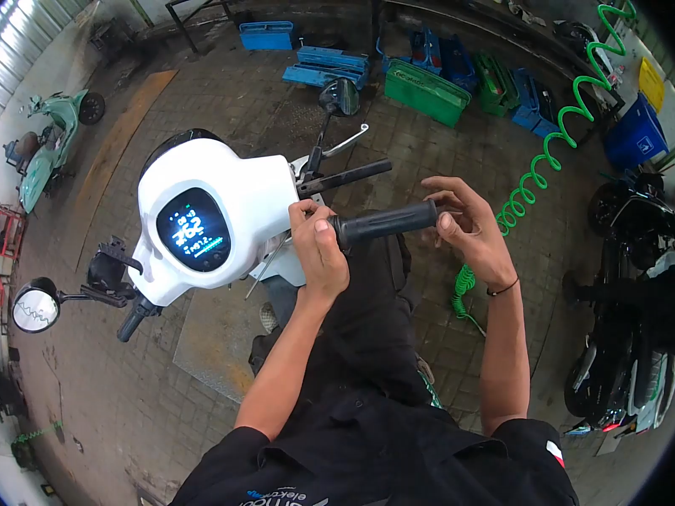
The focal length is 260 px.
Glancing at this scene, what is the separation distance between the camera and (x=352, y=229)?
31.4 cm

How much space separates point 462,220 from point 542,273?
137.7 cm

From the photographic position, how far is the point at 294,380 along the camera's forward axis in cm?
35.3

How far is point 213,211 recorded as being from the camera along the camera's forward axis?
0.36 m

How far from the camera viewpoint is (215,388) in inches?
49.97

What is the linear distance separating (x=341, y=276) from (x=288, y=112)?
1.65m

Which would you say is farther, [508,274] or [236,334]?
[236,334]

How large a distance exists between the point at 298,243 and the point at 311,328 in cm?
11.8

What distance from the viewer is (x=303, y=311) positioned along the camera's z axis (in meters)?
0.35

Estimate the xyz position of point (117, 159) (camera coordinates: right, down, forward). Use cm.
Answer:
(-208.1, -90.2, 169.9)

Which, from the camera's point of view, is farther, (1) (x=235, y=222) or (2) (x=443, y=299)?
(2) (x=443, y=299)

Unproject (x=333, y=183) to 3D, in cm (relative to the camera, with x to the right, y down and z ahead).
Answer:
(-0.6, -10.8, 39.8)

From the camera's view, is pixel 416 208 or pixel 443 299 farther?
pixel 443 299

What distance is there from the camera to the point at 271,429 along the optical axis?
13.00 inches

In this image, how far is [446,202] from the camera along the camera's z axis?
1.063 feet

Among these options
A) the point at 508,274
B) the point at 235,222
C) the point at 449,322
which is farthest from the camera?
the point at 449,322

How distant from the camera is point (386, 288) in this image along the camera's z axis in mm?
530

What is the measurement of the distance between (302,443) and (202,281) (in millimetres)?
296

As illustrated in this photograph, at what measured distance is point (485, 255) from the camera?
261mm

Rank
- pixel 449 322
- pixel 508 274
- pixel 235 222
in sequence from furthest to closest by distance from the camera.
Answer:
1. pixel 449 322
2. pixel 235 222
3. pixel 508 274

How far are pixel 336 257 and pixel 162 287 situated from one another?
0.30 meters

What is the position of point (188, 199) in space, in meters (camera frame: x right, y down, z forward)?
(-0.223, -0.081, 0.341)

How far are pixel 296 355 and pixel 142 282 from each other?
29.5 cm
